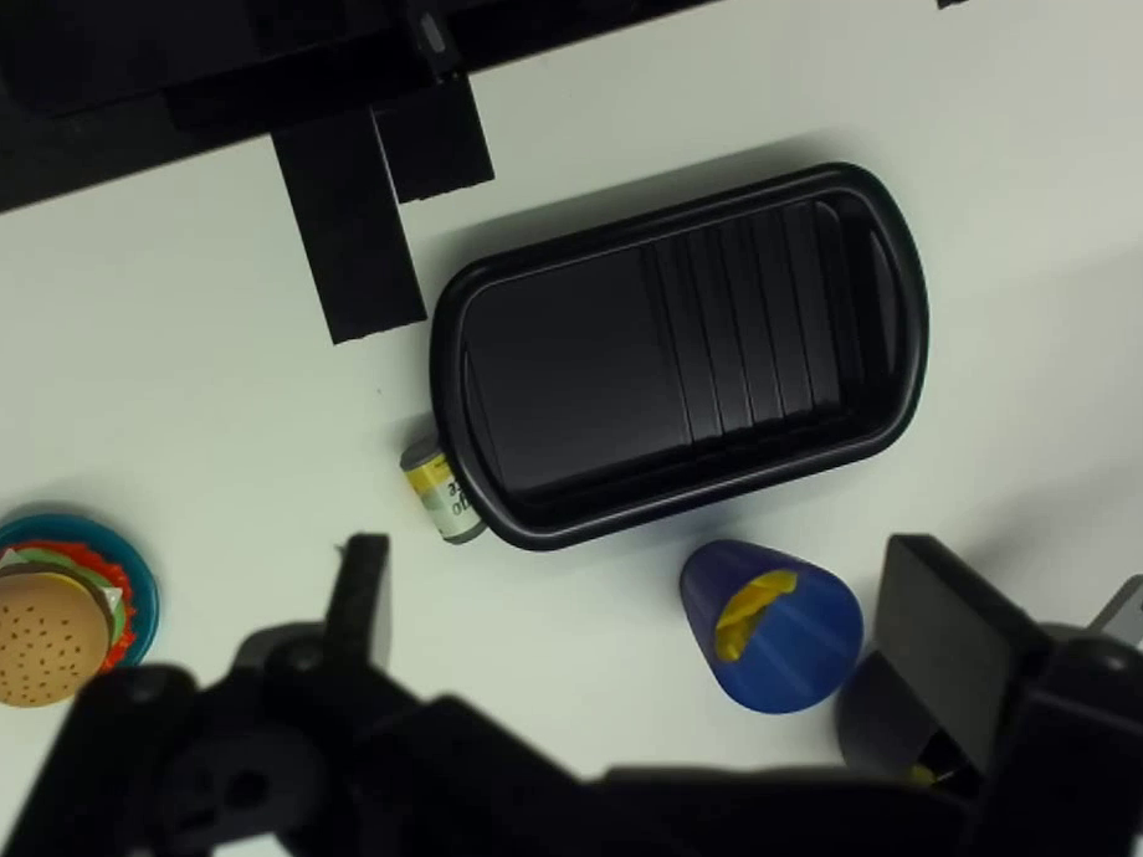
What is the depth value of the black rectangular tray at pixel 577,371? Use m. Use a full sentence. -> From where the picture was taken, the black rectangular tray at pixel 577,371 is about 0.481 m away.
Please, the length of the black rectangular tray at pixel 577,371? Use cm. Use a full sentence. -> The real-world length of the black rectangular tray at pixel 577,371 comes to approximately 25.1 cm.
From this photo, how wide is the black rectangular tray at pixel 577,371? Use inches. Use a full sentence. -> The breadth of the black rectangular tray at pixel 577,371 is about 6.0 in.
